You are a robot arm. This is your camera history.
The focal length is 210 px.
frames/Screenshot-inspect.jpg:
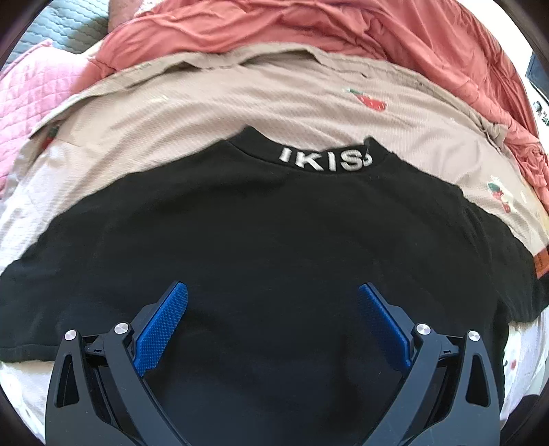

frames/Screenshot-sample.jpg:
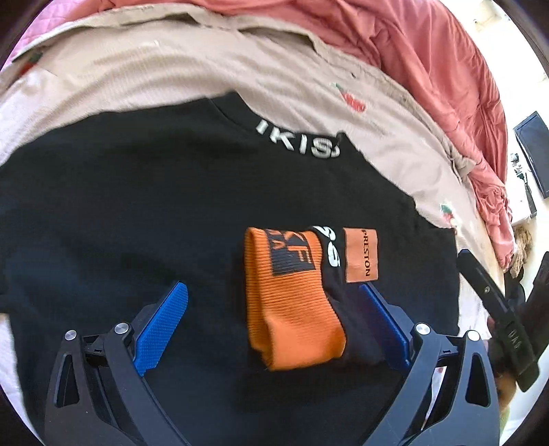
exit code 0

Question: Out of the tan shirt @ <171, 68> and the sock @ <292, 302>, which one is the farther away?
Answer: the tan shirt

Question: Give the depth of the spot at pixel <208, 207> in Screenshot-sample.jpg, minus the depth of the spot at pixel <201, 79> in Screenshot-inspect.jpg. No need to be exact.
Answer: -14 cm

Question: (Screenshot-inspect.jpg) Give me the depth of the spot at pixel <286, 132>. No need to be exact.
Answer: roughly 20 cm

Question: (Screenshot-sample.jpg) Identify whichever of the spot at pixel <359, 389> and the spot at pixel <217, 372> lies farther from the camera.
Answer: the spot at pixel <359, 389>

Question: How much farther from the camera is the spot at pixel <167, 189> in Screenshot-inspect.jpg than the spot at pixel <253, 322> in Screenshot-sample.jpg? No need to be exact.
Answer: 4 cm

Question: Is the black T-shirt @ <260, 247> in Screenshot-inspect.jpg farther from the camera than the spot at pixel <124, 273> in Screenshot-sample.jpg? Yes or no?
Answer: yes

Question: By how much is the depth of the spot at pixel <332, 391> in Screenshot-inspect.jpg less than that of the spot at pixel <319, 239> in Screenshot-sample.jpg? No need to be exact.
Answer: 5 cm

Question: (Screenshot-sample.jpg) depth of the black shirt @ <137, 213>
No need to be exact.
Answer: roughly 11 cm

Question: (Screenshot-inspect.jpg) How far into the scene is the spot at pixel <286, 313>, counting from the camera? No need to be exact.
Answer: roughly 12 cm

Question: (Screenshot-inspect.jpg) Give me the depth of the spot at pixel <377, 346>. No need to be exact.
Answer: roughly 11 cm

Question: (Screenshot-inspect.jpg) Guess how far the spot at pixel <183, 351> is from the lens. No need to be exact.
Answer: roughly 10 cm

